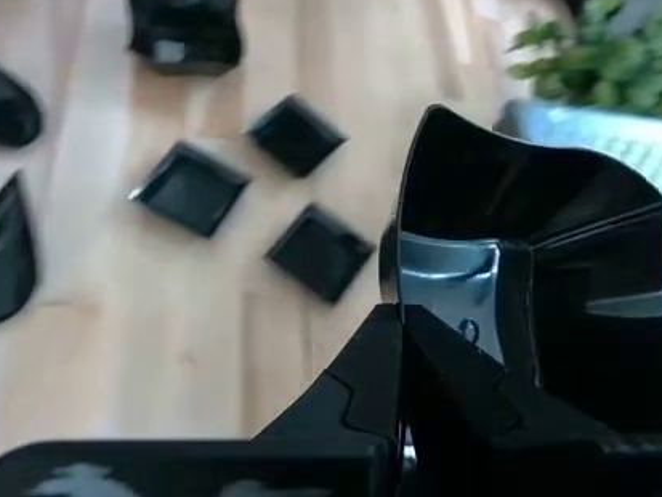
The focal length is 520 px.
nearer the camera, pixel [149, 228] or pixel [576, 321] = pixel [576, 321]
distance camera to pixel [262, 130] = 0.422 m
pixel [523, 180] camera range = 0.145 m
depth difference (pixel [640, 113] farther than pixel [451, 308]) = 0.253 m
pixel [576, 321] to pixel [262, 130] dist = 0.324 m
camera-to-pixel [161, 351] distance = 0.340 m
